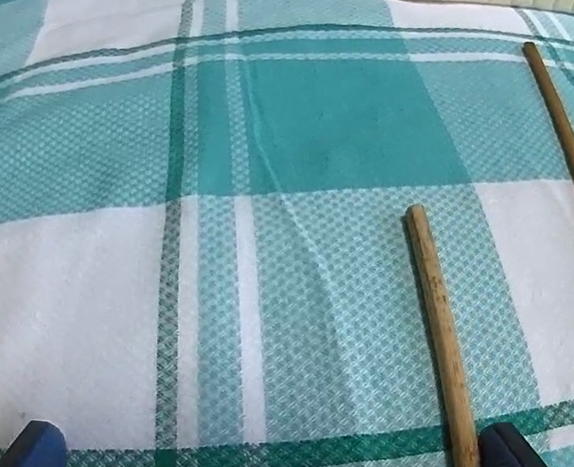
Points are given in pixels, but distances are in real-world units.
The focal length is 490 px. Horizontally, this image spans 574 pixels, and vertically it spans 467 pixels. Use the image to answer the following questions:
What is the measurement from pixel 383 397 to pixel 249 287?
1.75 inches

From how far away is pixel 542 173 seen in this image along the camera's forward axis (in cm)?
15.3

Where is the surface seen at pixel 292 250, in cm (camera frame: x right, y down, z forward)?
(0.2, 0.5, 13.5)

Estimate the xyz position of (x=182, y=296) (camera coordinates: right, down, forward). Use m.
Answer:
(-0.027, 0.016, 0.127)

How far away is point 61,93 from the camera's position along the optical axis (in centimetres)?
18.1

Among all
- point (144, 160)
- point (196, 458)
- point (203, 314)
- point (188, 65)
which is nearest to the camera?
point (196, 458)

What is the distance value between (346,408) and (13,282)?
0.101 m

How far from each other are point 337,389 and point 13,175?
0.131 meters

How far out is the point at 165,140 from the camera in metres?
0.162

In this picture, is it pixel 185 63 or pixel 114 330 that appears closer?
pixel 114 330

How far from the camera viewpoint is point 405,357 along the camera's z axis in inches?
4.59

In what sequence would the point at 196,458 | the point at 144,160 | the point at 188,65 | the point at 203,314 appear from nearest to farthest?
the point at 196,458 < the point at 203,314 < the point at 144,160 < the point at 188,65

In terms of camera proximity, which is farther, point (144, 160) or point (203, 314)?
point (144, 160)

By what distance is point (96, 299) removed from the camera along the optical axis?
12.6cm

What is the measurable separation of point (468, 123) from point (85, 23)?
182mm

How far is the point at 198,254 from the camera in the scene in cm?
13.4

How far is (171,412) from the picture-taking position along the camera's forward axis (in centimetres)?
10.8

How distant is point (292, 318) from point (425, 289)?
0.036m

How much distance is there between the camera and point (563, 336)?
11.8 centimetres

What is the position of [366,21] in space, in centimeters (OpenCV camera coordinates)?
(3.6, -9.7, 20.8)

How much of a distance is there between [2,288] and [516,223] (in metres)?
0.157

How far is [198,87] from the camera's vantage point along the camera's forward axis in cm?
17.8

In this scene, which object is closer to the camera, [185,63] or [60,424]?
[60,424]
